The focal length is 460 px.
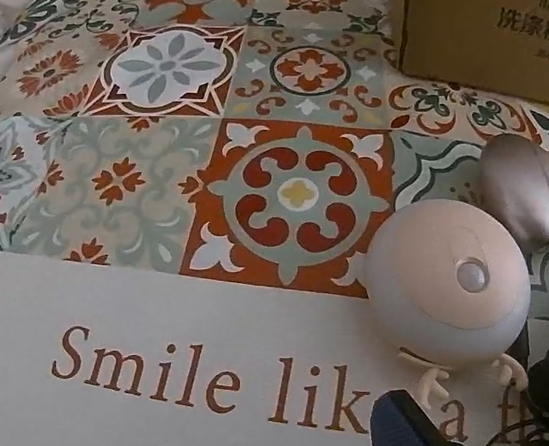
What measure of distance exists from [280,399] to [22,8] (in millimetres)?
398

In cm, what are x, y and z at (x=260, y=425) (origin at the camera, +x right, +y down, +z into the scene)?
(-0.3, 7.6, 16.1)

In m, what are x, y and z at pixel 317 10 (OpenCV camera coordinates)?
(0.039, -0.164, 0.326)

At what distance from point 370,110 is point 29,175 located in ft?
0.668

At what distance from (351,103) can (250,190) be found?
0.087 metres

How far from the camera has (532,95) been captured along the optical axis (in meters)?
0.262

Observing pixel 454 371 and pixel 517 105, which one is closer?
pixel 454 371

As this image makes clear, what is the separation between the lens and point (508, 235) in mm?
171

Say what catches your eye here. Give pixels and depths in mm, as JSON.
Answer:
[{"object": "patterned mat", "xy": [130, 132], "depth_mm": 254}]

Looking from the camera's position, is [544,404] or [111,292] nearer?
[544,404]

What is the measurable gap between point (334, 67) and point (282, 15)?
0.249 ft

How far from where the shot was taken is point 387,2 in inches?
13.17

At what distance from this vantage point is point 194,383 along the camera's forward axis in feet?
0.560

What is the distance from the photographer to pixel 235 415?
6.44 inches

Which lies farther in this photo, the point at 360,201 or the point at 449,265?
the point at 360,201

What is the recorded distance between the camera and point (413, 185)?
225mm

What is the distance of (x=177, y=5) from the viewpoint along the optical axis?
0.341 m

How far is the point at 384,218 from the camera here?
21.5 centimetres
